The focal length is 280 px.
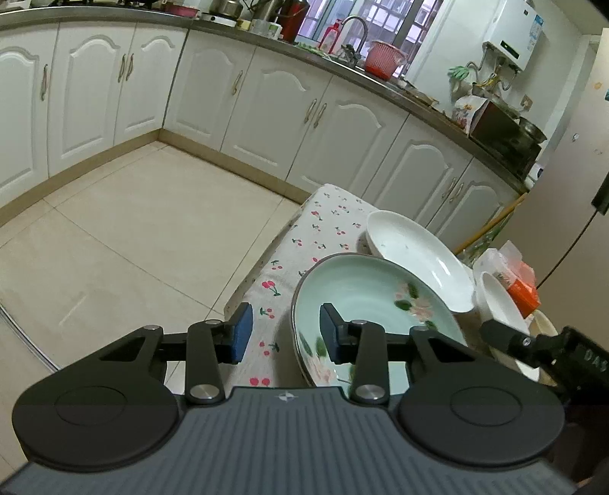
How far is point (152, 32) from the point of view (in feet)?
2.632

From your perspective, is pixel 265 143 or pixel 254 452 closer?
pixel 254 452

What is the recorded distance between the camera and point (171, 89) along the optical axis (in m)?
1.219

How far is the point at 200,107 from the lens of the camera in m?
1.276

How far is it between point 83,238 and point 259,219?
72.7cm

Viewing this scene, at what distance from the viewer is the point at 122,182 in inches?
41.64

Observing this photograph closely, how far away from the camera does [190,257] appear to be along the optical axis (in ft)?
2.966

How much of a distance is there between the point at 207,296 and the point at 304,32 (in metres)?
1.884

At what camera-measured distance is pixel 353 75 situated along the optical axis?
106.5 cm

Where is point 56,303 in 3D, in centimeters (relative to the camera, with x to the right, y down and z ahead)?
(-65.0, 18.0, 55.6)

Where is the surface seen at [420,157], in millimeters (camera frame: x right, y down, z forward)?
(613, -384, 1204)

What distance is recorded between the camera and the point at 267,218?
1227 millimetres

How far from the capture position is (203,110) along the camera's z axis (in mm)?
1285

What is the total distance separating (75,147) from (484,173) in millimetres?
1809

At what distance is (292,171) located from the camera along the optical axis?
1.378 m

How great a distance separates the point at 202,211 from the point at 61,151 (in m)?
0.637

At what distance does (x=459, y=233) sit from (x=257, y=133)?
3.849 ft

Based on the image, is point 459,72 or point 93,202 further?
point 459,72

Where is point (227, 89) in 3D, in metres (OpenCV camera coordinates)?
(-0.317, -0.726, 1.211)

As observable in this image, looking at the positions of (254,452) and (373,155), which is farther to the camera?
(373,155)

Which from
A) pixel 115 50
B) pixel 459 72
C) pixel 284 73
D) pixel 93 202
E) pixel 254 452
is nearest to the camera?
pixel 254 452

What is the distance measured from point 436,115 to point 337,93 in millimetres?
473

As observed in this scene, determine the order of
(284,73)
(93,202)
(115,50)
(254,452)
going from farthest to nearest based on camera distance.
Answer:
1. (284,73)
2. (93,202)
3. (115,50)
4. (254,452)
